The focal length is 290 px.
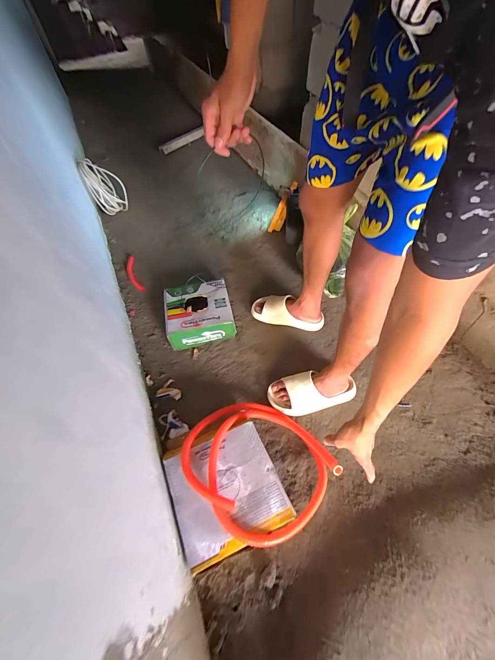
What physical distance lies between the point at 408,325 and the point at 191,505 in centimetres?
62.3

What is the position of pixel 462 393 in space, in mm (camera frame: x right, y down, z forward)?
(652, 194, 881)

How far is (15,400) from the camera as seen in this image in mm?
335

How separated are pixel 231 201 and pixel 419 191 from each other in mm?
1220

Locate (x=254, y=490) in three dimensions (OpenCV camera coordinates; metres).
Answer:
(0.016, 0.381, 0.688)

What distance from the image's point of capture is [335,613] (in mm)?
576

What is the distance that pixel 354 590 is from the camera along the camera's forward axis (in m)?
0.60

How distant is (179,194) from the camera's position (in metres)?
1.54

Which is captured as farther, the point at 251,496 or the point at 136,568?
the point at 251,496

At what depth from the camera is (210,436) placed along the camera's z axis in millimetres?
786

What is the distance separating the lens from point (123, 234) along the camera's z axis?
1397 millimetres

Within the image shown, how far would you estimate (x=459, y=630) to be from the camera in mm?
557

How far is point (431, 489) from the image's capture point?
0.72 meters

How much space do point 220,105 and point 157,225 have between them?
1.10 metres

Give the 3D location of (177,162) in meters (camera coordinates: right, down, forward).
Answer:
(-0.422, -1.010, 1.747)

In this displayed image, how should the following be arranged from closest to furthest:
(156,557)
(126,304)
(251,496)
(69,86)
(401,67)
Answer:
(401,67), (156,557), (251,496), (126,304), (69,86)

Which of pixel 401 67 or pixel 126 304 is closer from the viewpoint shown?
pixel 401 67

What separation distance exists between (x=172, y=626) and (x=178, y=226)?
1.40 metres

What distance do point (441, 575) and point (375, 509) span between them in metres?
0.16

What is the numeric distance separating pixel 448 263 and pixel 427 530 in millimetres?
693

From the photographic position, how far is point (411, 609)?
21.99 inches

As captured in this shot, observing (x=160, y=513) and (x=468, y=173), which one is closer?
(x=468, y=173)

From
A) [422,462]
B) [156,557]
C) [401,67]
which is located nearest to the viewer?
[401,67]
